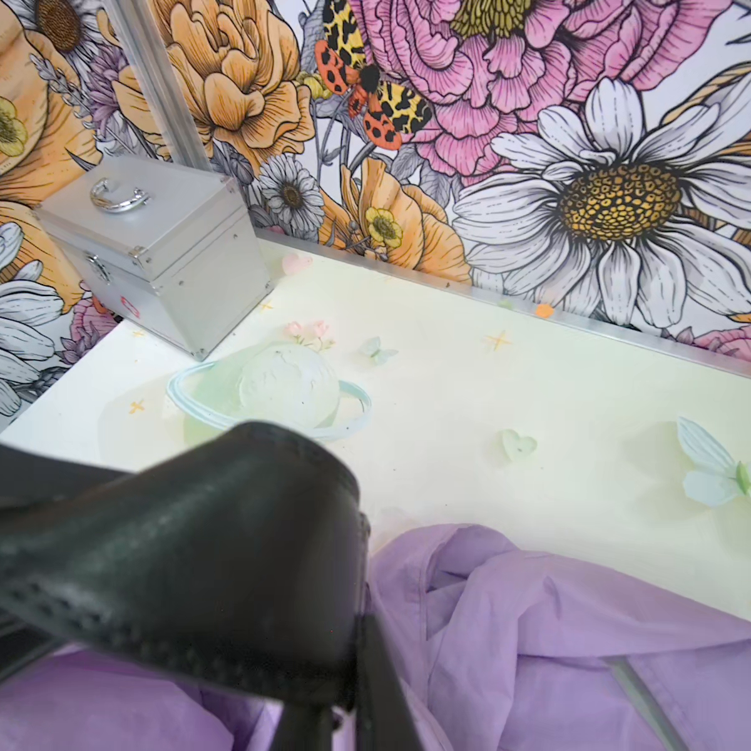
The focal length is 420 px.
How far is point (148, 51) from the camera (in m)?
0.591
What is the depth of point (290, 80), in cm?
52.5
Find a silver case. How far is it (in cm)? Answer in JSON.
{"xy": [168, 261], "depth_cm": 47.4}
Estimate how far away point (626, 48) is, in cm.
33.8
